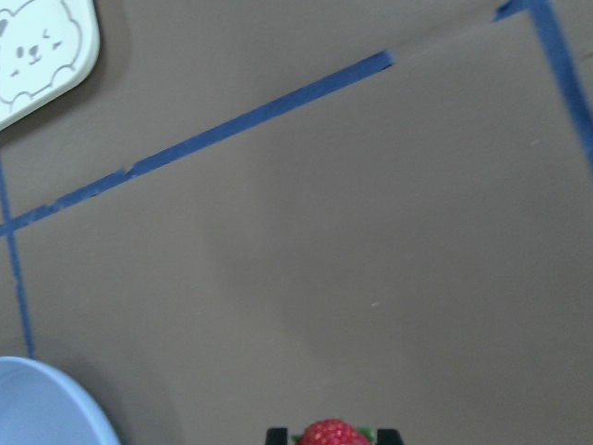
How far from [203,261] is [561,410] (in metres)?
0.205

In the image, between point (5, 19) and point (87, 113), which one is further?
point (5, 19)

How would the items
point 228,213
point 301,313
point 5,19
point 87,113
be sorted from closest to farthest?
point 301,313, point 228,213, point 87,113, point 5,19

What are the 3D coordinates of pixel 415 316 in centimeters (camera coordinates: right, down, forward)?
(6.1, 4.9, 22.2)

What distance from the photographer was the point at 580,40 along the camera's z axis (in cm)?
19.7

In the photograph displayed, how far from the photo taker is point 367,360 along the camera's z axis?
0.231 m

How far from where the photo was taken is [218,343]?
267 mm

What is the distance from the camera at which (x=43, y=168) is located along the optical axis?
0.333 m

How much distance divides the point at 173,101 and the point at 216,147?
48 millimetres

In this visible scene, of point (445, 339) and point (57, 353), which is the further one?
point (57, 353)

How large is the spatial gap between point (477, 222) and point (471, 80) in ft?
0.233

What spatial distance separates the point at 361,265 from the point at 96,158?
208 millimetres

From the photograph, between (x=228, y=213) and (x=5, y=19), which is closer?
(x=228, y=213)

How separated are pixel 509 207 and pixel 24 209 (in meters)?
0.344

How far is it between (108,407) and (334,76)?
0.867 ft

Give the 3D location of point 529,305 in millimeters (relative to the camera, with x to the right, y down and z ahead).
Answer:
(109, 39, 202)

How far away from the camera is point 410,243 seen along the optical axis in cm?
22.4

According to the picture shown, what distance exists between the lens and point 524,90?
206 millimetres

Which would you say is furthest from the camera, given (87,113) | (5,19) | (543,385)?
(5,19)

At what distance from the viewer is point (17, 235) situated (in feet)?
1.125

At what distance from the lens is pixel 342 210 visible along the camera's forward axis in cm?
23.9

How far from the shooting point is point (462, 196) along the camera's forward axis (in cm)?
21.5

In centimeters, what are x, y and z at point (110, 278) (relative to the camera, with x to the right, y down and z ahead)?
(-13.1, 3.9, 30.3)
